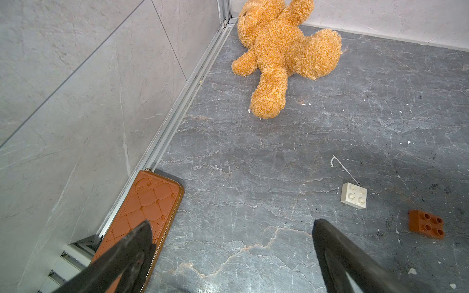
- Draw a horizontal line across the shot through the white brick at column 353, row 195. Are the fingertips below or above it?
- Below.
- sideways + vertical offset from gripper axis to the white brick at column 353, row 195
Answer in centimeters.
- 20.7 cm to the right, then 12.1 cm down.
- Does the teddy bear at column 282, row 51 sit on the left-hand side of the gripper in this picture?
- No.
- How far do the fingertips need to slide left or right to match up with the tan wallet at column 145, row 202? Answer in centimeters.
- 16.3 cm to the left.
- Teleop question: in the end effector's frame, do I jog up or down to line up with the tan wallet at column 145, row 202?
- Down.
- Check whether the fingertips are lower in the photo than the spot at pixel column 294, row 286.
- No.
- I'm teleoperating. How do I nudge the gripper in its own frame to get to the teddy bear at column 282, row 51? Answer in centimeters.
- 10.5 cm to the right, then 8.9 cm up, then 33.9 cm forward.
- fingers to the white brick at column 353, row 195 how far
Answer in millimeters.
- 283 mm.
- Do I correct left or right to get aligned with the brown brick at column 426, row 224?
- Right.
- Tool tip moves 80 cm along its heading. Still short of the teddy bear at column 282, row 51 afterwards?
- No.
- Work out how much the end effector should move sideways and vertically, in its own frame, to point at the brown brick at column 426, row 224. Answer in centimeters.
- 30.1 cm to the right, then 13.8 cm down.
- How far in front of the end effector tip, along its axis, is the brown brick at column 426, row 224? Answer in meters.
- 0.110 m.
